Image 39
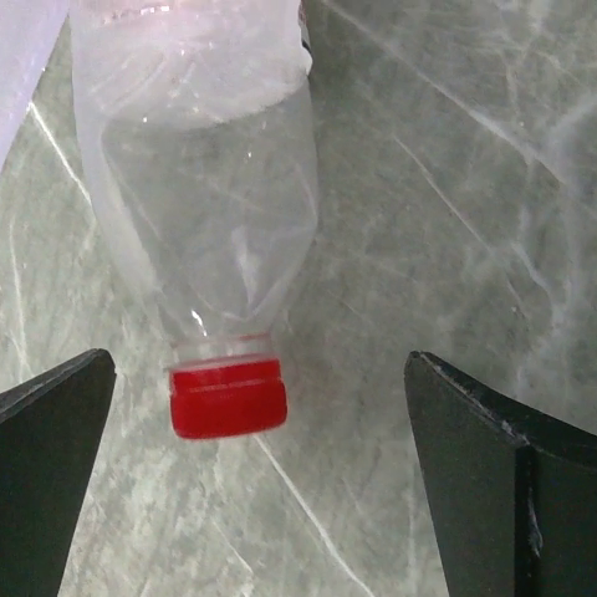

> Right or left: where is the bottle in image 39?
Left.
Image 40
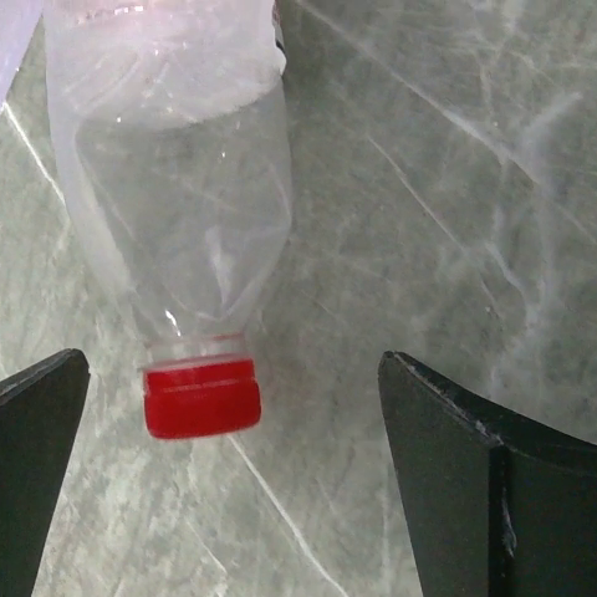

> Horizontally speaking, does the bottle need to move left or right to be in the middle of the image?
Right.
